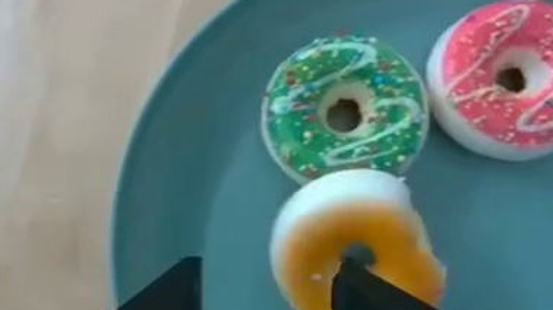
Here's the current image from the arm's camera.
Question: Across and up/down, how far is the tiny yellow donut at pixel (350, 211) from where the TCP is pointing?
Answer: right: 0.019 metres; up: 0.013 metres

Question: to point at the tiny pink donut at pixel (518, 65) how must the gripper move in left right and up down
Answer: right: 0.072 metres; up: 0.046 metres

Question: Would the gripper still be short of the tiny pink donut at pixel (518, 65) after advancing 0.06 metres in the direction it points?
Answer: no

